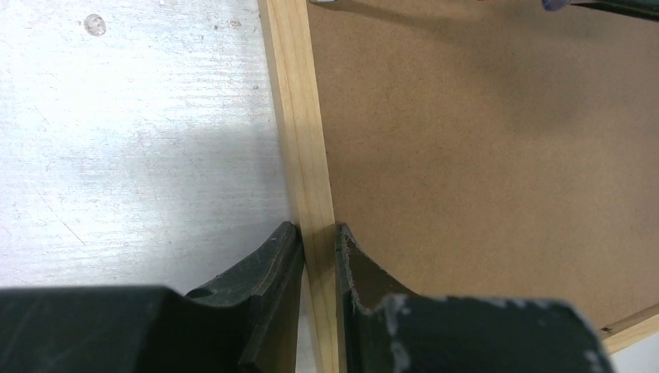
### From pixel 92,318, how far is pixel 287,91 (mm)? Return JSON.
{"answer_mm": 115}

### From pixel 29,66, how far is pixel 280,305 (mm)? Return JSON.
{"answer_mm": 118}

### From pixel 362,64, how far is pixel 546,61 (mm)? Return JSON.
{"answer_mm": 113}

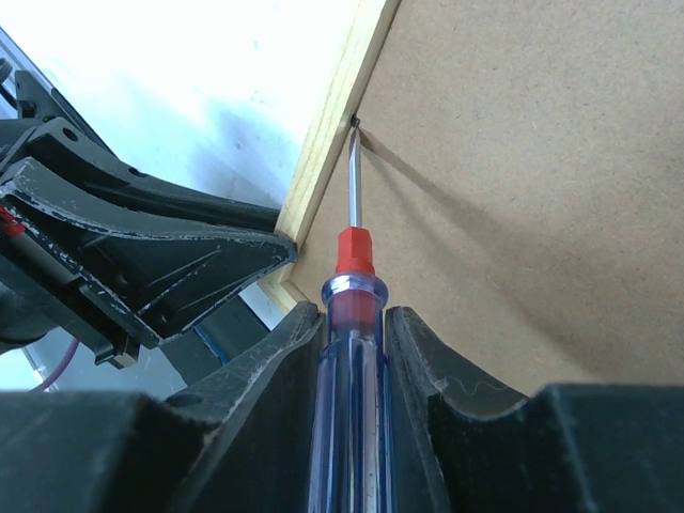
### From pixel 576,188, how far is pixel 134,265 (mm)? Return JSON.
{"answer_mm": 190}

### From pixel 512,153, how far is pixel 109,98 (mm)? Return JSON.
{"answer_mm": 329}

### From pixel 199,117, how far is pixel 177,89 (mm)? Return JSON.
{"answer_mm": 27}

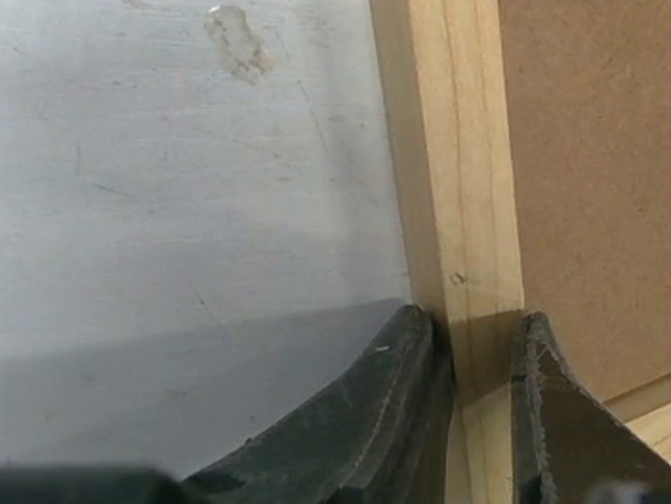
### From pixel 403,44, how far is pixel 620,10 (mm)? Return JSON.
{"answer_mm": 48}

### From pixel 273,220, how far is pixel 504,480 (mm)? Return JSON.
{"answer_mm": 66}

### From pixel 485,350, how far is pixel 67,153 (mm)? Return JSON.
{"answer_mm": 74}

